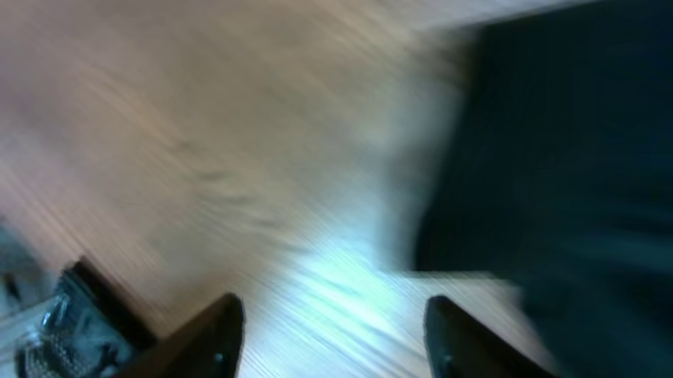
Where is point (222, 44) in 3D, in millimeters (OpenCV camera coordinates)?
(-80, -103, 244)

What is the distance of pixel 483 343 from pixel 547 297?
176 mm

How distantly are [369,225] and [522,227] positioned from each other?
0.306 feet

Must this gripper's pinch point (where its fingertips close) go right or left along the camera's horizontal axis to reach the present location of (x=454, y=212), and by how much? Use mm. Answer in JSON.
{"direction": "right", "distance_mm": 76}

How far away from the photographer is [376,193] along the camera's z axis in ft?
0.751

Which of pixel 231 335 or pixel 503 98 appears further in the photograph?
pixel 503 98

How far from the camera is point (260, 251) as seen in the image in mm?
276

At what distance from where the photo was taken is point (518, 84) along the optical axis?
0.184 metres

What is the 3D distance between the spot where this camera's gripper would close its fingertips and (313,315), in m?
0.190

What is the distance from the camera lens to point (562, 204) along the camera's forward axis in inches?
7.45

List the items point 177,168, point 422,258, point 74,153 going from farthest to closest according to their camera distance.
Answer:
point 74,153 > point 177,168 > point 422,258

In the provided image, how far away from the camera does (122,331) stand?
1.101ft

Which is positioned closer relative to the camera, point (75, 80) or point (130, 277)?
point (75, 80)

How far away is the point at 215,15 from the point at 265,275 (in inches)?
7.91

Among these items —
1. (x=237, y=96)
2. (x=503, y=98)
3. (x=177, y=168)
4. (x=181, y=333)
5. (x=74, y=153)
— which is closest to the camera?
(x=181, y=333)

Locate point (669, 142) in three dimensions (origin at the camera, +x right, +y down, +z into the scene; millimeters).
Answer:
(165, -22, 166)

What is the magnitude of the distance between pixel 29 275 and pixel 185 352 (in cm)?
49.6

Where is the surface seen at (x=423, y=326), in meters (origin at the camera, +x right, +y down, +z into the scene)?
(0.063, 0.098, 0.239)

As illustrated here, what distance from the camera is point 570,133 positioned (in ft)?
0.592

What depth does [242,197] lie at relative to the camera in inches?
10.61

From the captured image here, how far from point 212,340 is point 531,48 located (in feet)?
0.653

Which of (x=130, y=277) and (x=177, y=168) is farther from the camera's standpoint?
(x=130, y=277)

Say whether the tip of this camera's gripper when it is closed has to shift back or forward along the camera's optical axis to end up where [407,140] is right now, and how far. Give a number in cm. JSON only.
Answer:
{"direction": "forward", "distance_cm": 11.9}

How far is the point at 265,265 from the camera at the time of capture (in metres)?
0.277

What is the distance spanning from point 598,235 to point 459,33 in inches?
5.36

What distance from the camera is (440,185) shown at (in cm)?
21.2

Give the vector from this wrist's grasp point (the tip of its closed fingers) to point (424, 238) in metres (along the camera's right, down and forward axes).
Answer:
(0.060, -0.001, 0.129)
